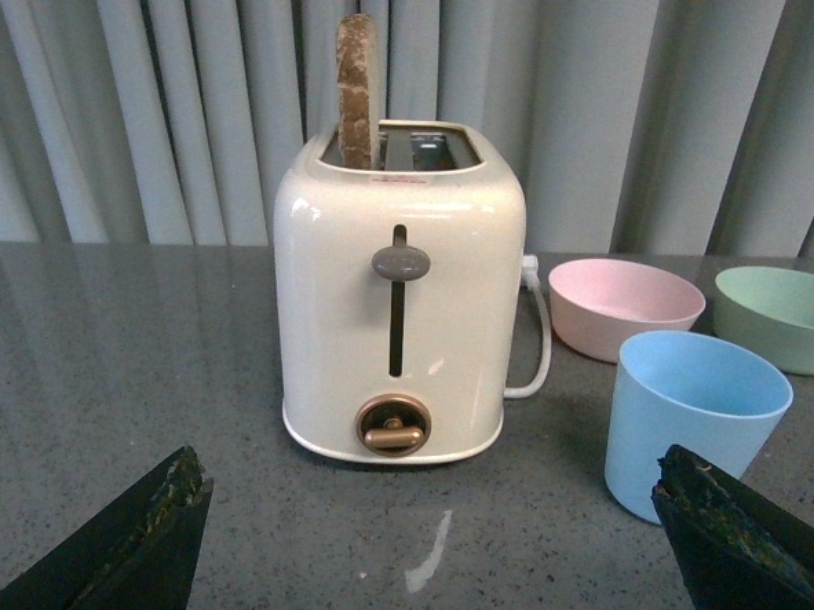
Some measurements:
Which word, left or right, makes 'the cup is not to the ___ of the gripper' true from the camera's view? Answer: Left
Which vertical edge of the picture, left or right, is furthest from the cup? Answer: Left
